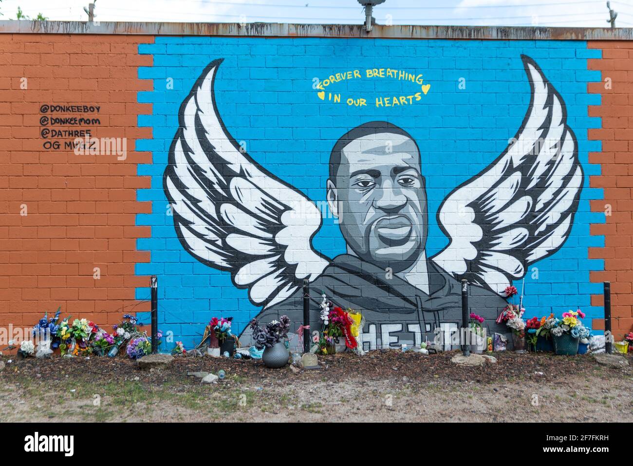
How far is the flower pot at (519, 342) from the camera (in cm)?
666.8
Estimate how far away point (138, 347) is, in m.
6.33
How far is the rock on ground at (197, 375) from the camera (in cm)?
573.4
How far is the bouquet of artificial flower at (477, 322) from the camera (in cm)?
668.0
